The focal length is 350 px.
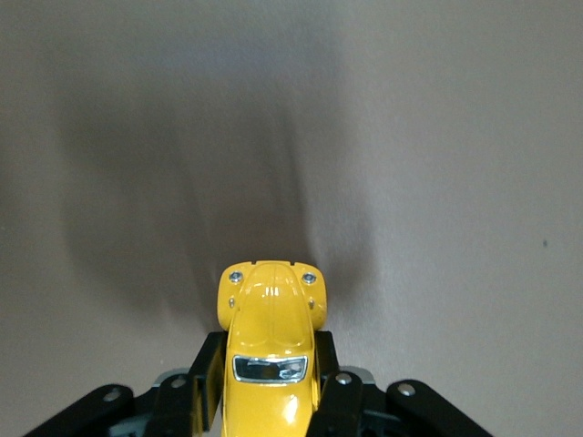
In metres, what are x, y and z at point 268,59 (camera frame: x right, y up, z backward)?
(-0.011, 0.069, -0.152)

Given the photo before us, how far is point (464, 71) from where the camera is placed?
0.505ft

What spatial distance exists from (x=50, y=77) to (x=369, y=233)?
6.24 inches

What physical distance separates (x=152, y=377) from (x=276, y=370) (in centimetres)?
7.6

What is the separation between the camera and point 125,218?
163mm

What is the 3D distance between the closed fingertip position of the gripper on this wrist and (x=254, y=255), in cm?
4.4

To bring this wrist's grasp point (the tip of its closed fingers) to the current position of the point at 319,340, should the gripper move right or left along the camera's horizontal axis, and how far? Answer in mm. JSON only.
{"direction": "right", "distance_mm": 21}

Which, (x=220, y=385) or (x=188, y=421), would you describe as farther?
(x=220, y=385)

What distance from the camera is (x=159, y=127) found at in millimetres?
156

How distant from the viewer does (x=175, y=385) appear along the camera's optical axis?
0.113 m

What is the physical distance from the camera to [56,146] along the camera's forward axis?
15.8cm

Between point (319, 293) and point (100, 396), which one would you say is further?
point (319, 293)

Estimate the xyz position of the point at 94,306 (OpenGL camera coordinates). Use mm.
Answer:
(-95, -41, -167)

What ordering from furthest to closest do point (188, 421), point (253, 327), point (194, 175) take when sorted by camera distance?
point (194, 175)
point (253, 327)
point (188, 421)

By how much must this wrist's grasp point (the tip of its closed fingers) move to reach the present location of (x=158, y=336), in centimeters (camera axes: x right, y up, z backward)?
(-5.4, 0.4, -0.5)

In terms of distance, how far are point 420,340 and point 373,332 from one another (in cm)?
2.3

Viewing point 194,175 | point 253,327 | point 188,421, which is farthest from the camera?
point 194,175

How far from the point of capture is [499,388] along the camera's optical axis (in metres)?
0.173

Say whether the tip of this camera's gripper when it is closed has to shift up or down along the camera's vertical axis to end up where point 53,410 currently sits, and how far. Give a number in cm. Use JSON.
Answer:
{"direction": "down", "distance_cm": 3.4}

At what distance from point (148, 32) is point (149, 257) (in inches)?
3.96

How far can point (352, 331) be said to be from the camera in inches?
6.65

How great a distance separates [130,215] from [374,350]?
13.3cm

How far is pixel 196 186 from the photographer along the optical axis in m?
0.161

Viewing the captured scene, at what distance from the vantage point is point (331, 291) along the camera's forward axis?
167 mm

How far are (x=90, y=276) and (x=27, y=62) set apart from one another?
0.324ft

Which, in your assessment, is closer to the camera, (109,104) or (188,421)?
(188,421)

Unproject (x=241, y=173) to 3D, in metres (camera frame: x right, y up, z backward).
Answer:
(-0.024, 0.021, -0.160)
